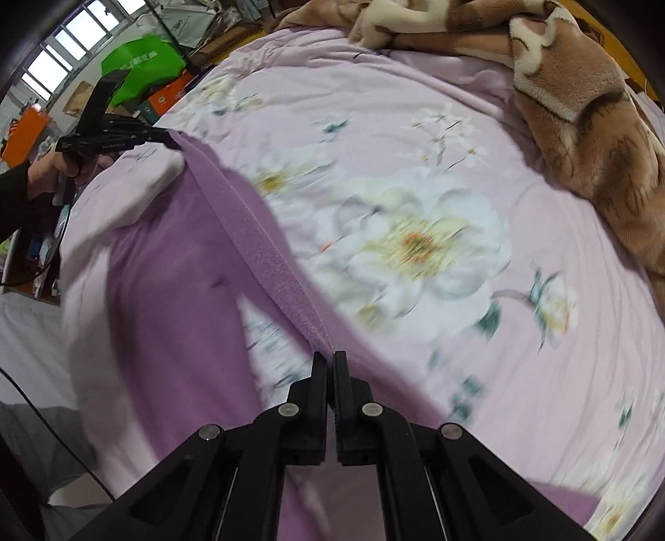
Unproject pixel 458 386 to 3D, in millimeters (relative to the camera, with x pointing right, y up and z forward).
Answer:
(110, -81, 189)

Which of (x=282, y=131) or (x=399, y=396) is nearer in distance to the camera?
(x=399, y=396)

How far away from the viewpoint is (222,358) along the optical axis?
23.5cm

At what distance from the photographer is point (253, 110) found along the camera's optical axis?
0.37 metres

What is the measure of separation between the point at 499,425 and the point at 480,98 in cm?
42.8

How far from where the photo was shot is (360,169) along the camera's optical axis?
0.27 m

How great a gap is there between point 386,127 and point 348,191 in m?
0.12

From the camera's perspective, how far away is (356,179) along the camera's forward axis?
0.27 m

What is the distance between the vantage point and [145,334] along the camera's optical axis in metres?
0.26

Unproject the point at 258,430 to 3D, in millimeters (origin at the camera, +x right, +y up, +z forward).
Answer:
(-20, -40, 64)

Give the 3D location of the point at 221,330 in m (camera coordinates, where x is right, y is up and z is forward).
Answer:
(-0.112, -0.040, 0.246)

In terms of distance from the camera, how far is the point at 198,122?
0.38 meters

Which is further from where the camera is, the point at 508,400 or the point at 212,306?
the point at 212,306

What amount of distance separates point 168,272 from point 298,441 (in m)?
0.30

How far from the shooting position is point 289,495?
0.576ft

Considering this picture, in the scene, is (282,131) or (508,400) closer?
(508,400)

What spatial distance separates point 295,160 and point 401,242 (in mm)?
177

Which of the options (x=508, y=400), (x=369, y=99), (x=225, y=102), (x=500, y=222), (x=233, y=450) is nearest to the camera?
(x=233, y=450)

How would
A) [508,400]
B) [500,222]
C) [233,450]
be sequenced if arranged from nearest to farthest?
[233,450], [508,400], [500,222]

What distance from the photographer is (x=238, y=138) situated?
0.35 meters

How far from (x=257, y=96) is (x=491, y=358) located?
1.841 feet

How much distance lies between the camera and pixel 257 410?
0.699ft

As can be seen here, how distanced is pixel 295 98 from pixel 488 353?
1.557 feet
